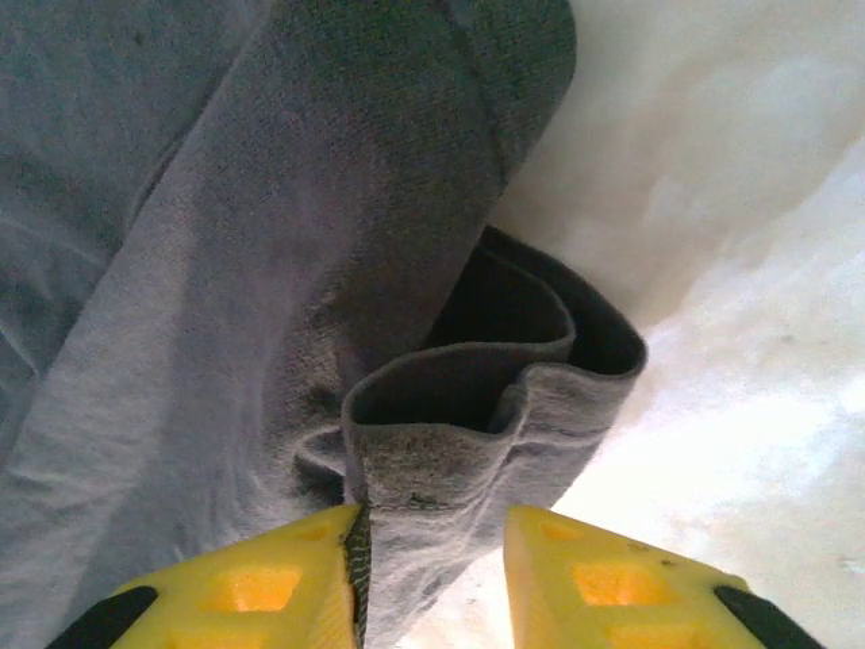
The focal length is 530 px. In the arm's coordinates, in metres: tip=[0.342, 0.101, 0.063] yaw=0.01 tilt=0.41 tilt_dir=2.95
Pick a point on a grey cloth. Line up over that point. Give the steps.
Grey cloth: pixel (268, 311)
Where the gripper would land: (442, 520)
Gap right in the picture ≈ -0.056 m
Gap up in the picture ≈ 0.025 m
Picture right, in the arm's axes = (cos(yaw), sin(yaw)) = (cos(0.01), sin(0.01)) = (1.000, 0.010)
Picture up, in the arm's axes = (-sin(yaw), cos(yaw)) = (-0.010, 1.000)
Move = gap right × picture right + gap up × picture up = -0.056 × (1.000, 0.010) + 0.025 × (-0.010, 1.000) = (-0.056, 0.024) m
Goal = tip + move = (0.342, 0.101) + (-0.056, 0.024) = (0.286, 0.125) m
Distance to move = √((-0.056)² + 0.024²) = 0.061 m
Lined up already (within 0.02 m)? 0.061 ≥ 0.02, so no
